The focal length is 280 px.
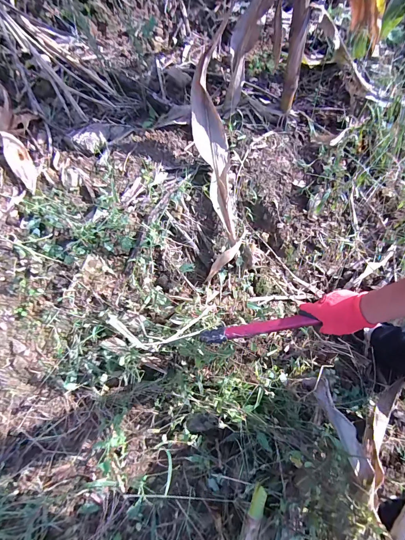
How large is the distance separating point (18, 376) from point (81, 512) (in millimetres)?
368

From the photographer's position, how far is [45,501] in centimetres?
71.3

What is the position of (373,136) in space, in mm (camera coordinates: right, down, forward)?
(559, -426, 868)

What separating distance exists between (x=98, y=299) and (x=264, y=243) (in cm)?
50.3

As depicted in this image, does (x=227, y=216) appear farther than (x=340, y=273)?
No

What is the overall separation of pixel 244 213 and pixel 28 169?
62.4 cm

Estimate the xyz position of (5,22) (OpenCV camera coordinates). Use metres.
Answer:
(-0.558, -0.714, 0.932)

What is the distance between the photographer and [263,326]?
0.547 meters

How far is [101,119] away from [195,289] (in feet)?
2.049

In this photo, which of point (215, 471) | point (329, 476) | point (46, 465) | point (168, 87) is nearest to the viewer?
point (329, 476)

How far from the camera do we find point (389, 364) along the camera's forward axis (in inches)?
27.47

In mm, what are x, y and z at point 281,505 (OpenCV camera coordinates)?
(180, 524, 581)

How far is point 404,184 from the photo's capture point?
899 millimetres

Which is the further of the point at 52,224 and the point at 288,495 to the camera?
the point at 52,224

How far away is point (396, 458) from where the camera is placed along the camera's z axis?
715 mm

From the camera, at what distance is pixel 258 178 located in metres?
0.859

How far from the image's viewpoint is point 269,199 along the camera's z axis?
86.2cm

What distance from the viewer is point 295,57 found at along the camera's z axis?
0.762m

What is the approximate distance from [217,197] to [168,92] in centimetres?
46.5

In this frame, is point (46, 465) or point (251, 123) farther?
point (251, 123)

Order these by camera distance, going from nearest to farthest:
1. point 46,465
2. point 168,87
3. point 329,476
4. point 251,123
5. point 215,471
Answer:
point 329,476 → point 215,471 → point 46,465 → point 251,123 → point 168,87

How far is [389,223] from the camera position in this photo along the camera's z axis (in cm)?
91.9

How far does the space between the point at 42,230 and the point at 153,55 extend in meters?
0.703
